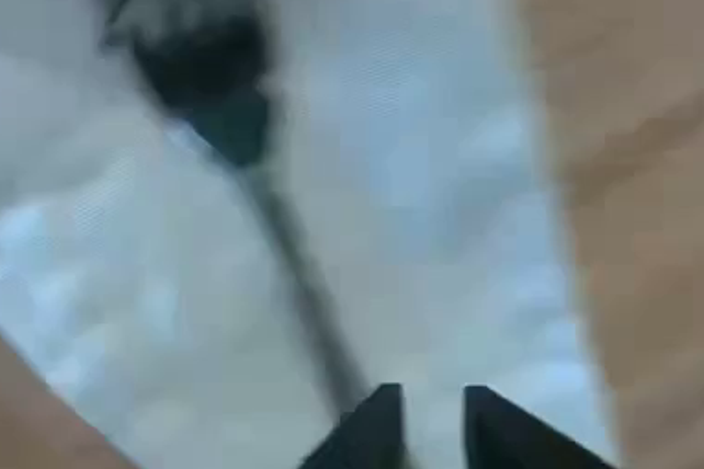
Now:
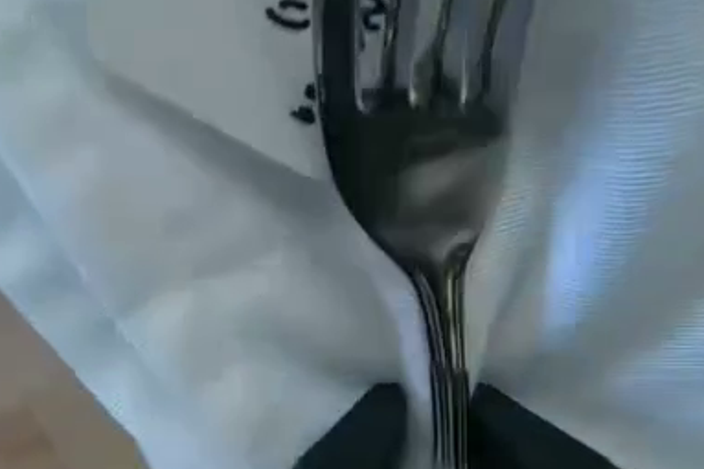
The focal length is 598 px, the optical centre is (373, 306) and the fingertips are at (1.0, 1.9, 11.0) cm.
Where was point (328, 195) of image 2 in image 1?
[155, 98]
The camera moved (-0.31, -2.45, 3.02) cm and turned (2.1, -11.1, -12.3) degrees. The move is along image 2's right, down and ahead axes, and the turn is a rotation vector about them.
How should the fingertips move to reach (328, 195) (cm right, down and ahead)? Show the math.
Match in image 1: (155, 98)
Lens distortion: small
Without the rotation = (155, 98) rotated by (-2.1, 11.1, 12.3) degrees = (324, 103)
Disparity in y = 103 - 195 = -92 px
Pixels from centre = 103 - 306 = -203 px
Depth = (focal length · move down - pixels from centre · move ahead) / disparity = (598 · (-2.45) - (-203) · 3.02) / (-92) = (-1465.1 - (-613.06)) / (-92) = -852.04 / (-92) = 9.3 cm
Right of the camera = (x - centre x) · depth / focal length = (328 - 373) · 9.3 / 598 = -0.7 cm
Down from the camera = (y - centre y) · depth / focal length = (195 - 306) · 9.3 / 598 = -1.7 cm
Offset = (right, down, depth) - fingertips = (-0.7, -1.7, 9.3) - (1.0, 1.9, 11.0) = (-1.7, -3.6, -1.7) cm
Between the fingers? no
